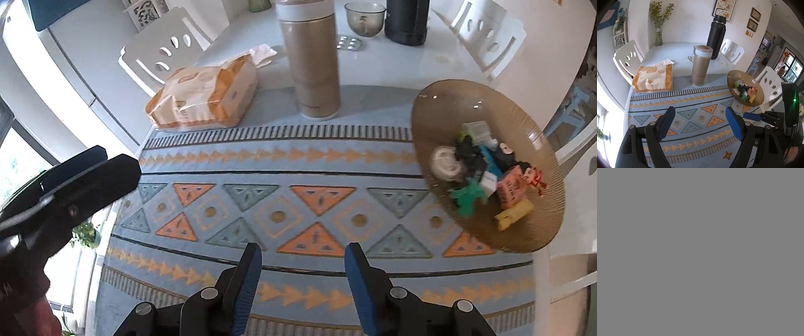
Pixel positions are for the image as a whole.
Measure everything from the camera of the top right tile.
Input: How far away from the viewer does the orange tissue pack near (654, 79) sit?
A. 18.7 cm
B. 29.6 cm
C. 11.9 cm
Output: B.
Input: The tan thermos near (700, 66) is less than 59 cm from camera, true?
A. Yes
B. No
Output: A.
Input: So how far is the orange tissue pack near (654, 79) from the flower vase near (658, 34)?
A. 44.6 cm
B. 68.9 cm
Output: B.
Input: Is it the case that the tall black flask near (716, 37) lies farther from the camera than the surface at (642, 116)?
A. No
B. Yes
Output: B.
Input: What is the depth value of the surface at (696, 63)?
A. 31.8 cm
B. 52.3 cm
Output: A.
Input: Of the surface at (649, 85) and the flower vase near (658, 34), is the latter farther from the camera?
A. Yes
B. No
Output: A.
